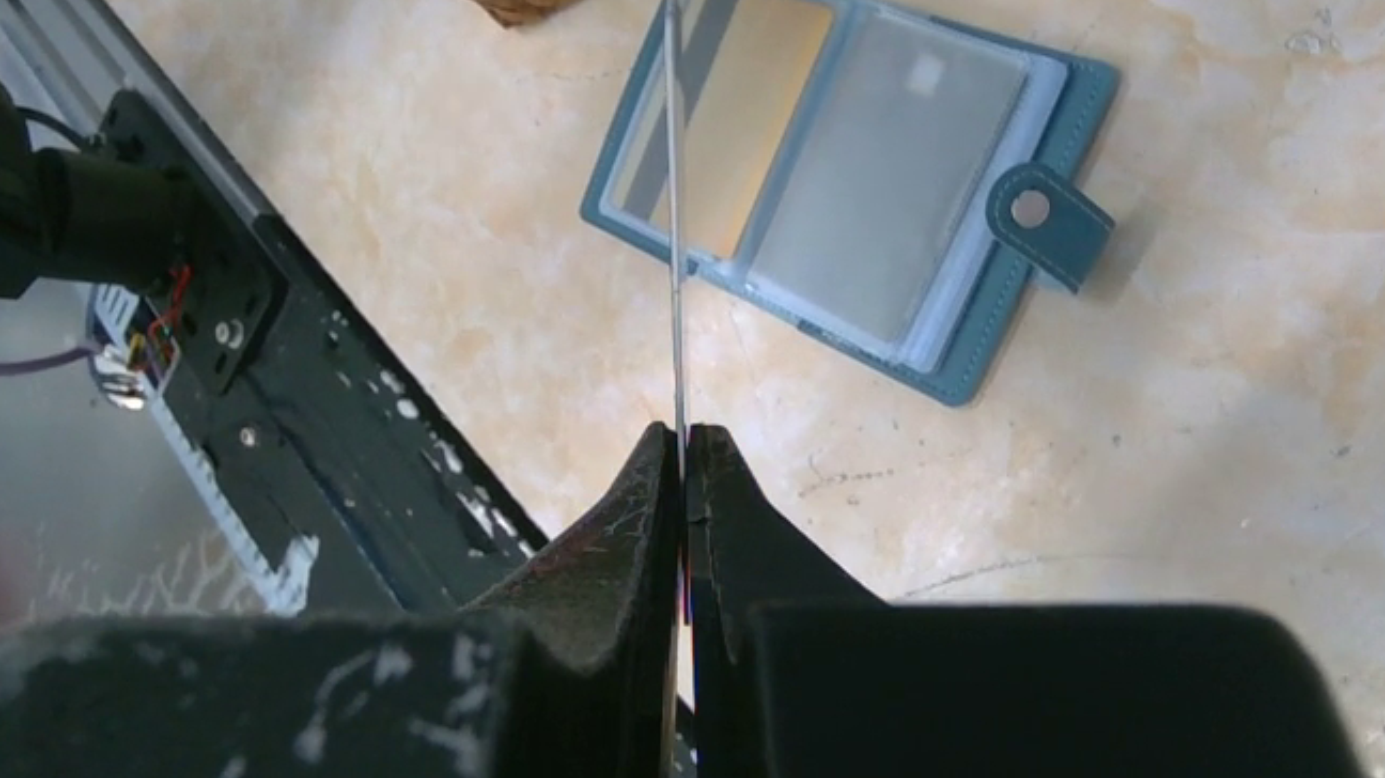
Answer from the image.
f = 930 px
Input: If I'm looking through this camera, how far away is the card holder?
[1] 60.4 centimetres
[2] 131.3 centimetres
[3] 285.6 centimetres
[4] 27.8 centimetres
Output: 4
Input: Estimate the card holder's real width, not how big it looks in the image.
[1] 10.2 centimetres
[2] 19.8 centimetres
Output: 1
